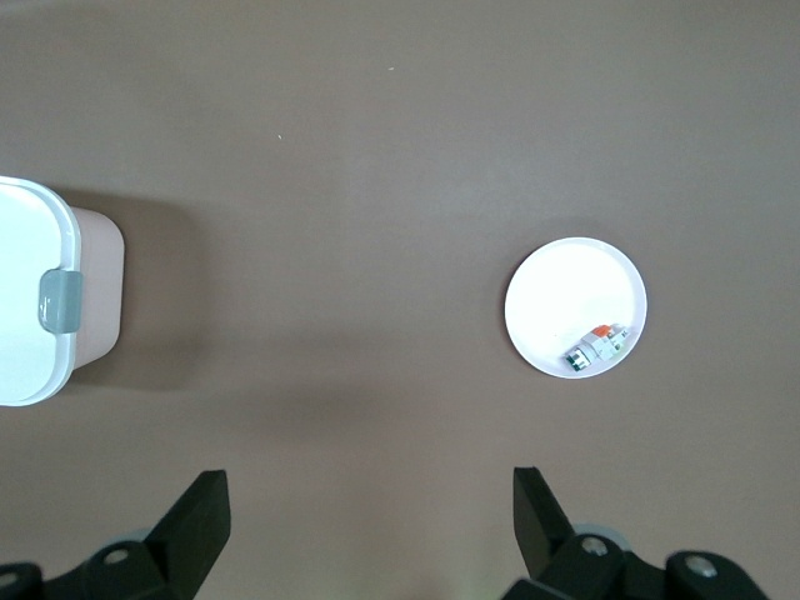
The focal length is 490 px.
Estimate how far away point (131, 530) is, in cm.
68.0
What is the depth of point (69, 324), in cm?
49.7
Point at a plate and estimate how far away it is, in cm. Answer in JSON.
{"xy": [576, 284], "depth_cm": 63.5}
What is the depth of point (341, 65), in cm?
61.5
